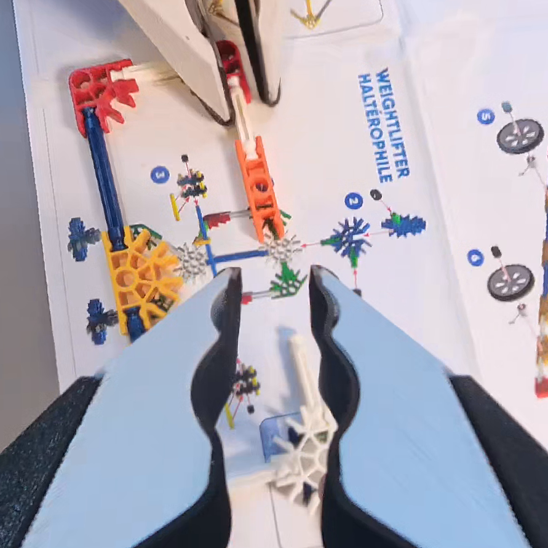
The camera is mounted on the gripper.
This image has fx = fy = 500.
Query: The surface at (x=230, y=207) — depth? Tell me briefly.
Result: It's roughly 18.6 cm from the lens.
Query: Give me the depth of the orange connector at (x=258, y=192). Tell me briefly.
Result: About 18.5 cm.
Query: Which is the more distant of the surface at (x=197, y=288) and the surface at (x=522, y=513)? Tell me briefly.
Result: The surface at (x=197, y=288) sits farther back.
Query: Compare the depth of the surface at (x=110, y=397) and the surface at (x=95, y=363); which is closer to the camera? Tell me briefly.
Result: The surface at (x=110, y=397) is closer.
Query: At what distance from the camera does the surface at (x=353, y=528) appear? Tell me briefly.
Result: Its depth is about 6.7 cm.
